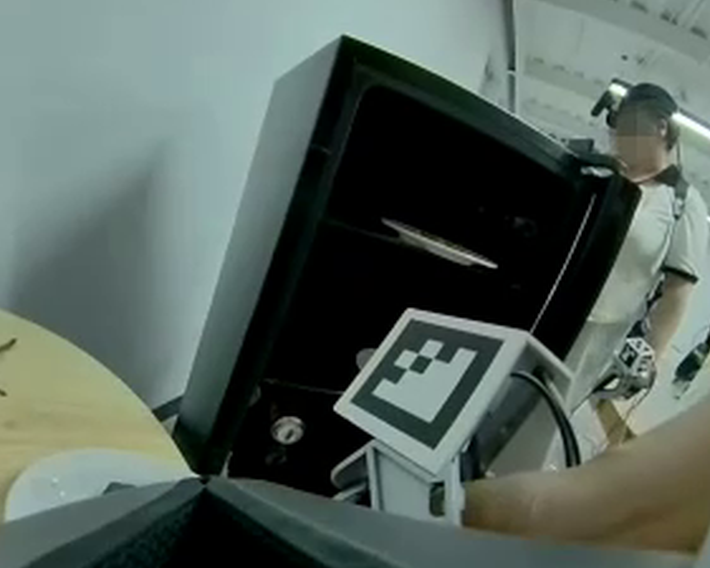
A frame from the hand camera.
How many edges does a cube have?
A cube has 12 edges.
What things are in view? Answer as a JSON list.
["black open cabinet", "black-and-white square marker", "person in a cap", "wooden table", "white plate", "arm", "ceiling light"]
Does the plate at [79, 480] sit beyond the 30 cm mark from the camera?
no
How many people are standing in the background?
One person
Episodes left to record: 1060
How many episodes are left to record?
There are 1060 episodes left to record.
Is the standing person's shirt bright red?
No, the shirt is a pale colour.
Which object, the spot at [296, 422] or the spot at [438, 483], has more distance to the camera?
the spot at [296, 422]
